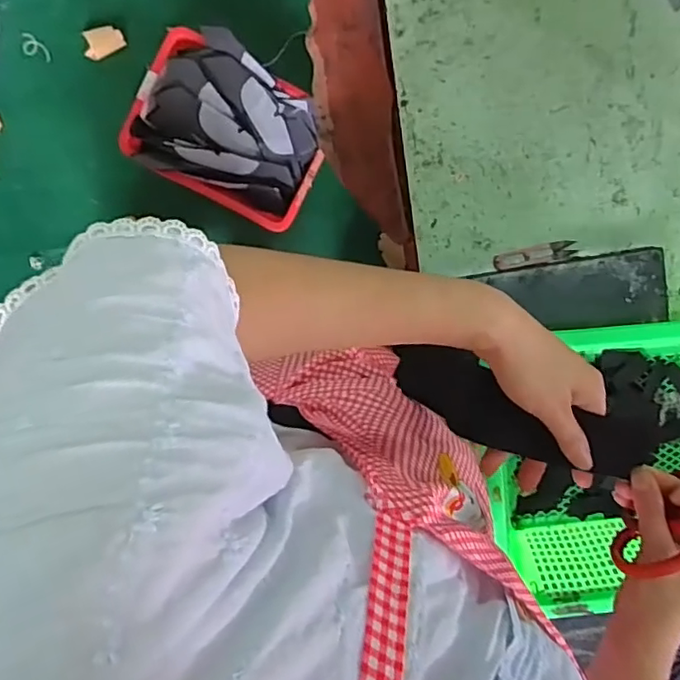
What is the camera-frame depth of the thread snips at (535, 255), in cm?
71.2
